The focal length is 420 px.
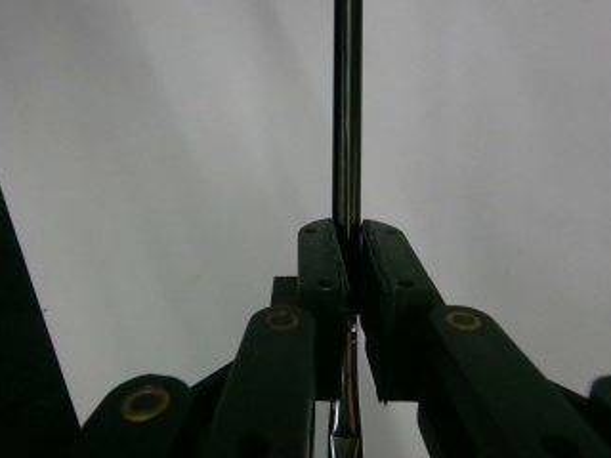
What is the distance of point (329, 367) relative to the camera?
7.5 centimetres

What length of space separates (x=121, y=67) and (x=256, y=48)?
0.07 m

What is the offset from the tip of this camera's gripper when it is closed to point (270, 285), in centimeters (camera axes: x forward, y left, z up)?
(7.0, 2.5, -1.8)

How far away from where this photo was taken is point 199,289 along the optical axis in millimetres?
185

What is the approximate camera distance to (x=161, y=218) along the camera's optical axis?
0.622 ft

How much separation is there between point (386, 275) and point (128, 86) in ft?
0.57

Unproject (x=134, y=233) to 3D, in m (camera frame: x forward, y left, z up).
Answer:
(0.190, 0.078, -0.002)

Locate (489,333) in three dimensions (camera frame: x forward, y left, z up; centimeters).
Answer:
(6.5, -2.9, -1.6)

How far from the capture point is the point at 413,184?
0.18m

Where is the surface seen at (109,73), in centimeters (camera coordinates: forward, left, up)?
(20.0, 9.4, 7.5)

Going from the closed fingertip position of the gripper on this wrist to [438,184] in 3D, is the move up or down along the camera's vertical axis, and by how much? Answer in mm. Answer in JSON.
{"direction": "up", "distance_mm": 26}

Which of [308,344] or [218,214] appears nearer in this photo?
[308,344]

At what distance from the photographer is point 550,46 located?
182 millimetres

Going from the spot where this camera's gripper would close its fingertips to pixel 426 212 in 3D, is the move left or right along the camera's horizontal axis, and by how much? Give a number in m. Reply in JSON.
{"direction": "right", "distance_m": 0.042}

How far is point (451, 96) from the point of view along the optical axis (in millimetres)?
184

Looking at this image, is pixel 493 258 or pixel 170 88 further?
pixel 170 88

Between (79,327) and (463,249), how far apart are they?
0.17 metres

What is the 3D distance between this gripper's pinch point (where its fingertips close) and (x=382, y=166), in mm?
82

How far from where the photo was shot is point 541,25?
0.602 feet

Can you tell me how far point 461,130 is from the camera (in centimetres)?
18.2

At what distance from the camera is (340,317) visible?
0.07 metres

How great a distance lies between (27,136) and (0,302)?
0.09 m

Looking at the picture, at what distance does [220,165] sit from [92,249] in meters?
0.07

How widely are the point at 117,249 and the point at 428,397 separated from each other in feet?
0.53

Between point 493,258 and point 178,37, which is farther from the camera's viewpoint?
point 178,37

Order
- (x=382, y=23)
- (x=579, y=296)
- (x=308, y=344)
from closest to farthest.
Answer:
(x=308, y=344) → (x=579, y=296) → (x=382, y=23)

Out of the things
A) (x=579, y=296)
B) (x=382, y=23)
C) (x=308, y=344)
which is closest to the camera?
(x=308, y=344)
